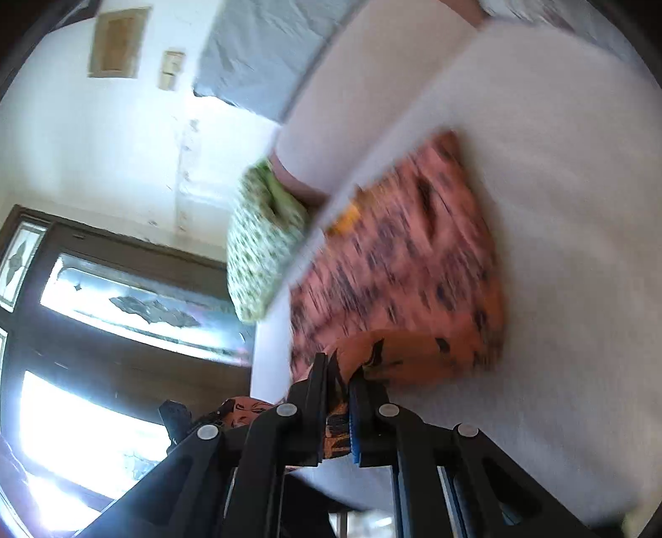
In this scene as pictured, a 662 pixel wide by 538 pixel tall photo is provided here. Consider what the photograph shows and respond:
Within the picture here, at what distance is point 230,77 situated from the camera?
571 millimetres

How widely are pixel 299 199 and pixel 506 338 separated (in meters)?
0.732

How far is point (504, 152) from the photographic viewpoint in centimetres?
23.2

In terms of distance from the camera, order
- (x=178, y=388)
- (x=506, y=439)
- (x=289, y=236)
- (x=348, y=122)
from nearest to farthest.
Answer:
(x=506, y=439), (x=348, y=122), (x=289, y=236), (x=178, y=388)

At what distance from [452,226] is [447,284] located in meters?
0.067

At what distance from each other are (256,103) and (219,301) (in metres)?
1.061

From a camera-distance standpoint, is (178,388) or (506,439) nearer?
(506,439)

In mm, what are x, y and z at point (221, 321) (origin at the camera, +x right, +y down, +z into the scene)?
(-607, 287, 1318)

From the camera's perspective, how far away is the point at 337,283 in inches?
17.88

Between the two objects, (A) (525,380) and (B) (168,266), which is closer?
(A) (525,380)

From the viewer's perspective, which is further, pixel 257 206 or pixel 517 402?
pixel 257 206

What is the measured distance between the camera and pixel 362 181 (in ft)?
1.912

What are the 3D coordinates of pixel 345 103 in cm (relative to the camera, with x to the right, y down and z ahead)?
(3.6, -41.8, 55.1)

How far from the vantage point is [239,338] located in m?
1.338

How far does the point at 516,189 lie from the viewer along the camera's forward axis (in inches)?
8.29

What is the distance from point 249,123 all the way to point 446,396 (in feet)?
3.329

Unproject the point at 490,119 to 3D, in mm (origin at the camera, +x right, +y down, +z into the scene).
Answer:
(215, -209, 257)

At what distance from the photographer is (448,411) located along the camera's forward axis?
0.205 metres

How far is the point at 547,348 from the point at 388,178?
355mm

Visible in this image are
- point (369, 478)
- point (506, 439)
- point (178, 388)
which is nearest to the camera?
point (506, 439)

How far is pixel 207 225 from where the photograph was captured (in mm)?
1306

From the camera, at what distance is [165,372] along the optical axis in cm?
103.5

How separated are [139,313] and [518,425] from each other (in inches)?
59.01
